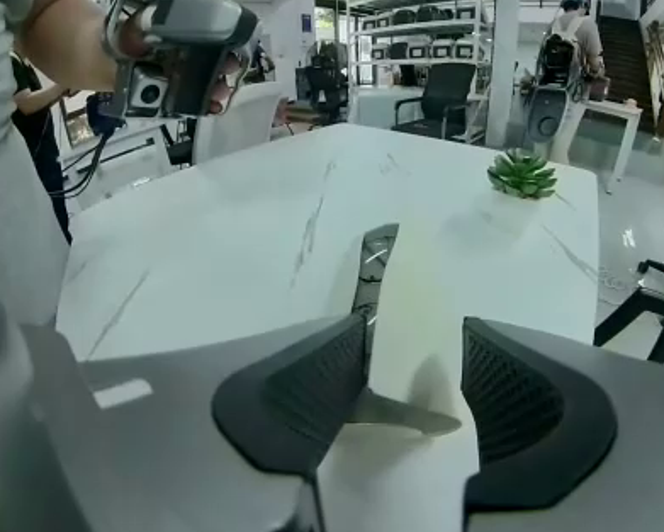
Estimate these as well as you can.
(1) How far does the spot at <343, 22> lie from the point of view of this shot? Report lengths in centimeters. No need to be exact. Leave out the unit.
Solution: 557
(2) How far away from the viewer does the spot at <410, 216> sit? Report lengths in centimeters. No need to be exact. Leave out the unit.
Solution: 28
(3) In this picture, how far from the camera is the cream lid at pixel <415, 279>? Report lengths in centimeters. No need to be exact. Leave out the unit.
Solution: 19
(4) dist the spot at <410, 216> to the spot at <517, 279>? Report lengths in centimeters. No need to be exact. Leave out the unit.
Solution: 14
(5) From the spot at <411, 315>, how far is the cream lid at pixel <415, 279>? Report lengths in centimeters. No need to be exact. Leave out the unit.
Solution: 4
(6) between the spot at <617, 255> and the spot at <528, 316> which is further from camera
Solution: spot at <617, 255>
